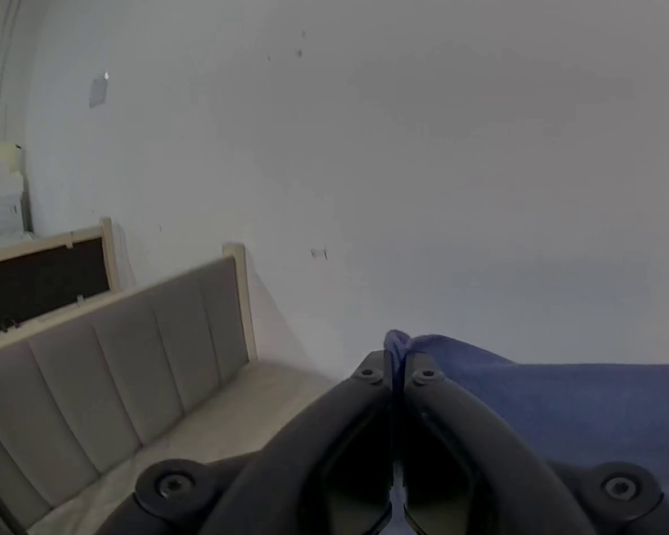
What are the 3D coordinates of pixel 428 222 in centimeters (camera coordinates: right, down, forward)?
(21.8, -10.3, 71.7)

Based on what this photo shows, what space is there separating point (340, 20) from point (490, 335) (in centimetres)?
89.5

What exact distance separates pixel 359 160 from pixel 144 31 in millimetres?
1133

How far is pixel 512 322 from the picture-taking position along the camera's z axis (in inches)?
27.60

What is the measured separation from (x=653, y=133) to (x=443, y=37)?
547mm

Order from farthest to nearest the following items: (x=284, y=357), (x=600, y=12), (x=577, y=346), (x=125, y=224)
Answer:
(x=125, y=224) → (x=284, y=357) → (x=577, y=346) → (x=600, y=12)

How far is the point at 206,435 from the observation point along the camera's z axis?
72.1 centimetres

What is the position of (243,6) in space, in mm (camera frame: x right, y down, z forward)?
(-327, -771, 750)

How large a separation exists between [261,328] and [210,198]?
44.6cm

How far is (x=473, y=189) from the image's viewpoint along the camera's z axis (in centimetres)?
65.0

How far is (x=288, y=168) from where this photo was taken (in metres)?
0.836

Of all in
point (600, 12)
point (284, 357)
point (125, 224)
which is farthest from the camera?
point (125, 224)

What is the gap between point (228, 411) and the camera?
2.667ft

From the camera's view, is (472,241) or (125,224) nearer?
(472,241)

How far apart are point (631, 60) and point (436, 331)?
2.716 ft

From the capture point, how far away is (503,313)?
0.704 m

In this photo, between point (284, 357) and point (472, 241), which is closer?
point (472, 241)

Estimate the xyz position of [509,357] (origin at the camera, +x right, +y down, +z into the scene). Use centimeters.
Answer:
(43.6, 25.0, 73.0)

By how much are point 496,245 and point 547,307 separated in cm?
20.6

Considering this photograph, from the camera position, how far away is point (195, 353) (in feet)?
2.698

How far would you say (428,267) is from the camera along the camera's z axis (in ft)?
2.467

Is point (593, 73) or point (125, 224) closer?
point (593, 73)

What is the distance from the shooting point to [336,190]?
0.794m
